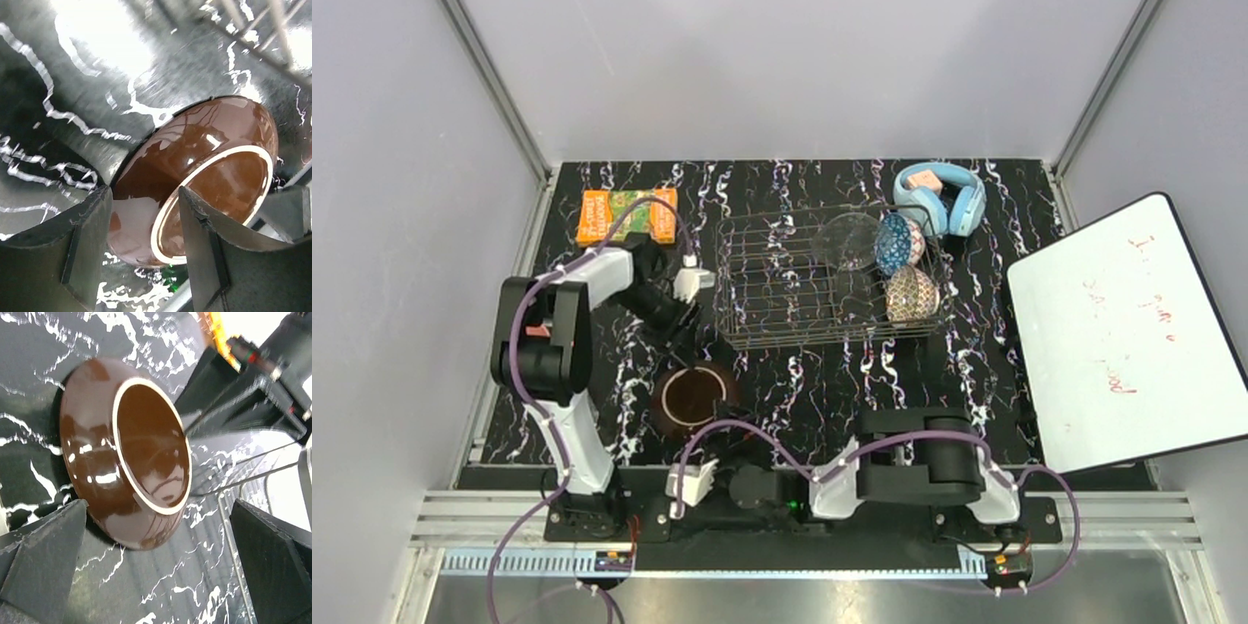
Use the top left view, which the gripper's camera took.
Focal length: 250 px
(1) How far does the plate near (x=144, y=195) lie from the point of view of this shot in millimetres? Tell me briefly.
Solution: 148 millimeters, roughly.
